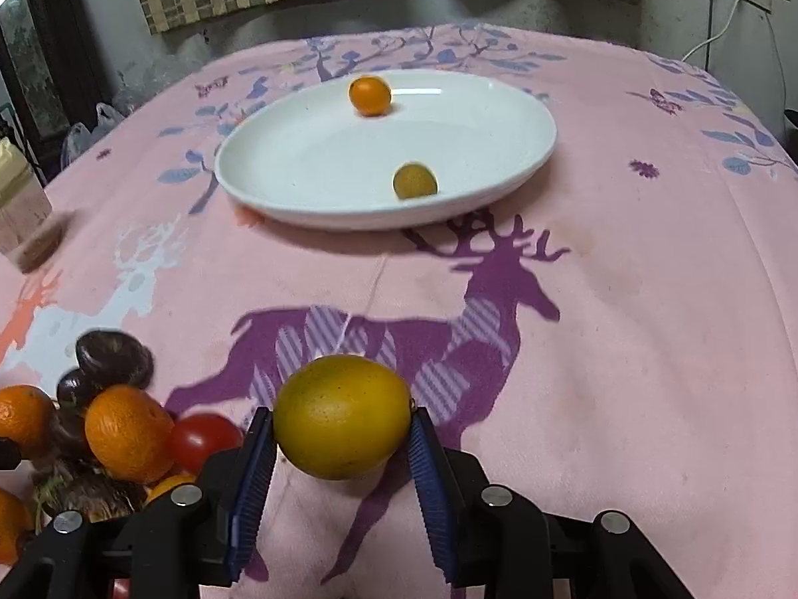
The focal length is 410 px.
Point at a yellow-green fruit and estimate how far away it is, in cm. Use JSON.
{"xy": [342, 425], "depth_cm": 10.5}
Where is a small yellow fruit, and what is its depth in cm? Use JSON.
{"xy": [414, 181], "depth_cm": 22.5}
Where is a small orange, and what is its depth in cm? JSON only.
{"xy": [369, 95], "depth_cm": 32.8}
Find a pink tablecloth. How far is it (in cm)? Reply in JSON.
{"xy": [673, 329], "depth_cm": 15.3}
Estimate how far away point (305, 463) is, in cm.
11.2
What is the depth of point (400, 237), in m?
0.23
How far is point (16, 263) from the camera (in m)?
0.32
